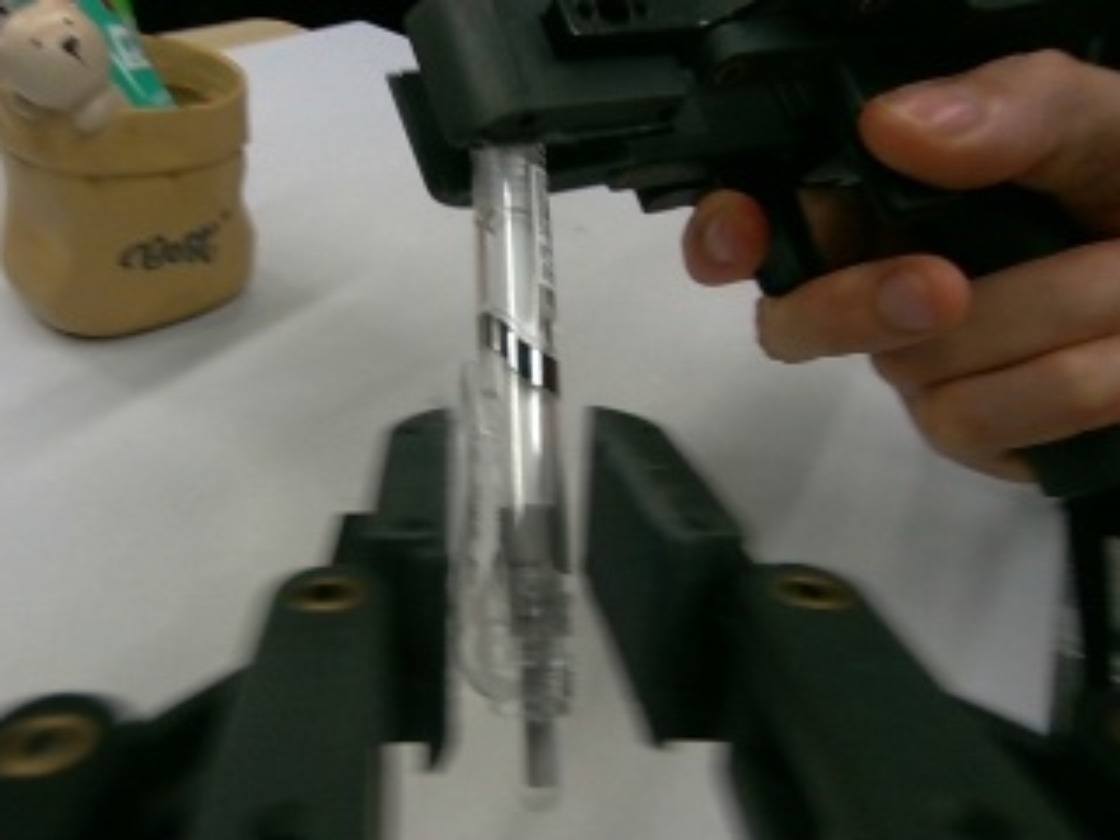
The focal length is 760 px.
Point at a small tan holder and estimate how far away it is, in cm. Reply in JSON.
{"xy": [127, 232], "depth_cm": 23.7}
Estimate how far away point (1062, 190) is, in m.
0.149
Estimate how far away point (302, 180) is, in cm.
37.1
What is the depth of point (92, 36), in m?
0.199
